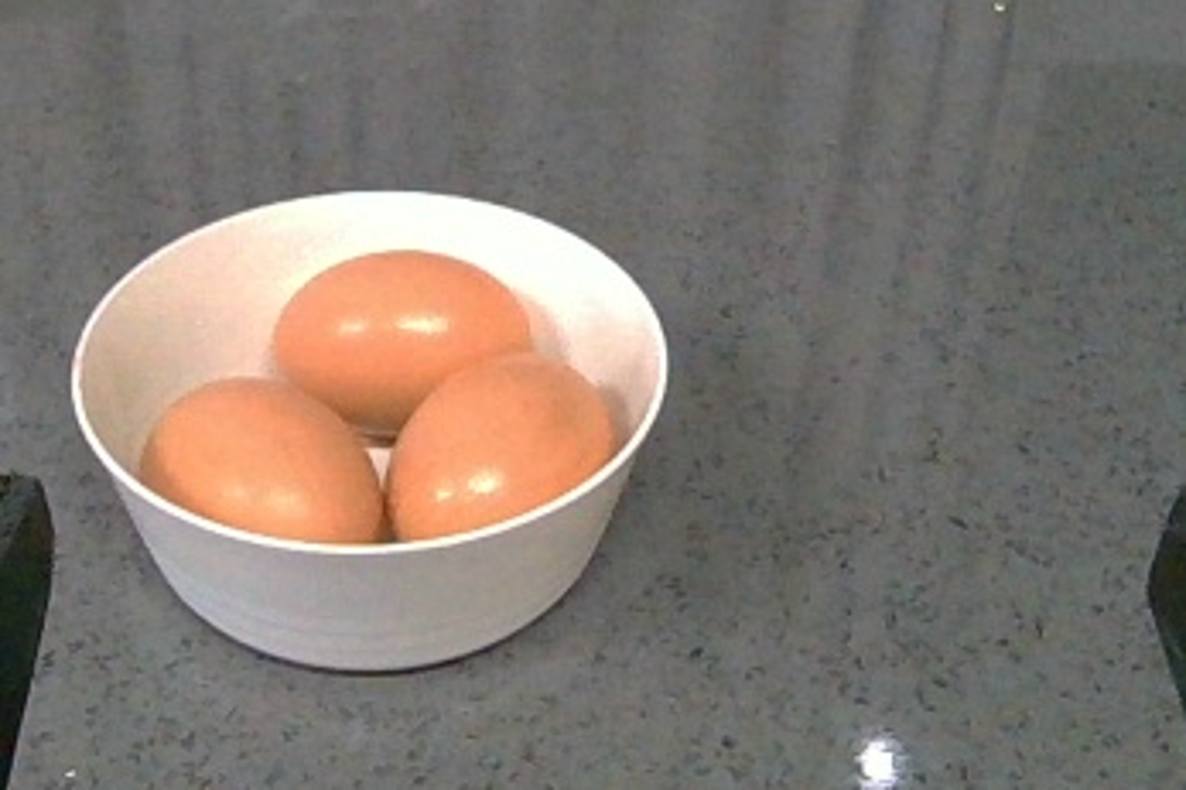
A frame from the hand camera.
Input: From the uppermost egg at (387, 323), how far is the white bowl at (182, 323)? A rough figure will do.
Output: 5 cm
Input: need width of the white bowl
A rough figure will do.
Output: 11 cm
Input: Find the distance between the uppermost egg and the camera. A rough figure will do.
Output: 30 cm
